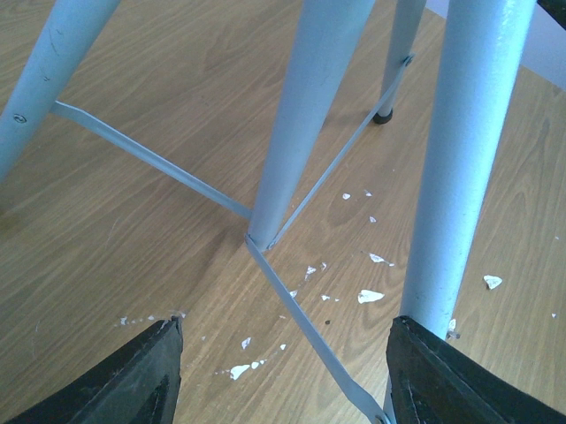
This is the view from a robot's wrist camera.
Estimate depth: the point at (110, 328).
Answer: It's about 232mm away.
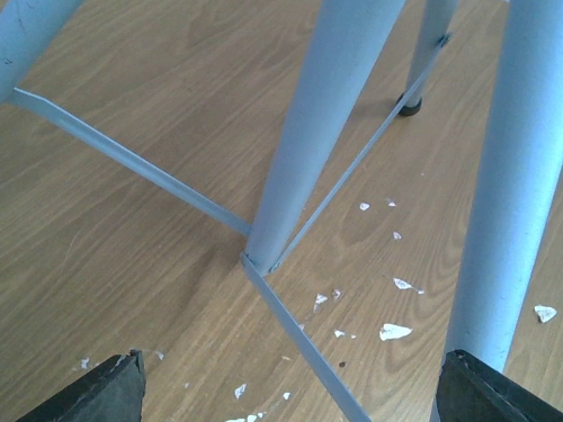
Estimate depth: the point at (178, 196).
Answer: It's about 288mm away.
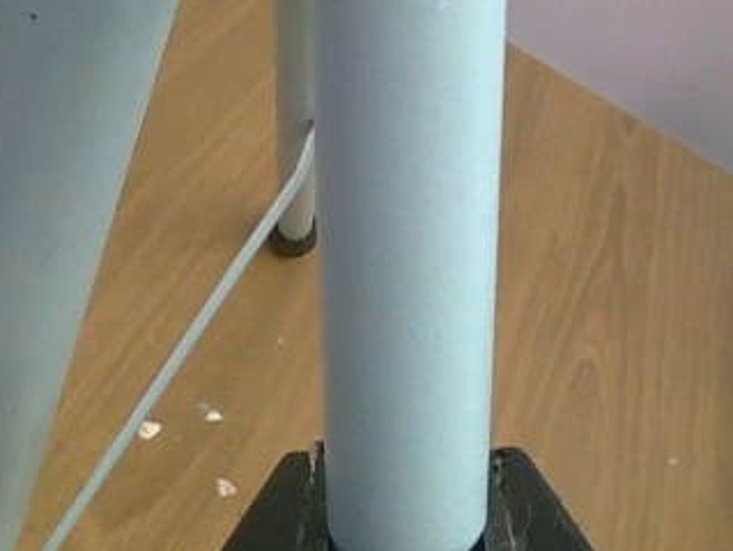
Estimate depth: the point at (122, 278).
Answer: It's about 333mm away.
